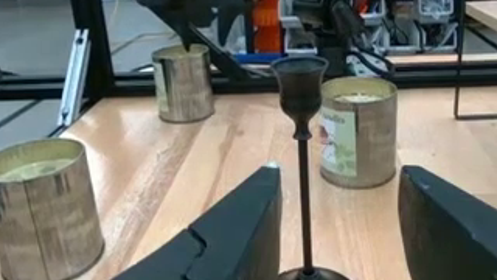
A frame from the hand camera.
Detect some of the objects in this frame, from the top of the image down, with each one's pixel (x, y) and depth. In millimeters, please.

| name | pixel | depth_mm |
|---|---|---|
| orange storage bin | [267, 39] | 2827 |
| metal tin can | [182, 80] | 662 |
| metal tin can | [357, 115] | 456 |

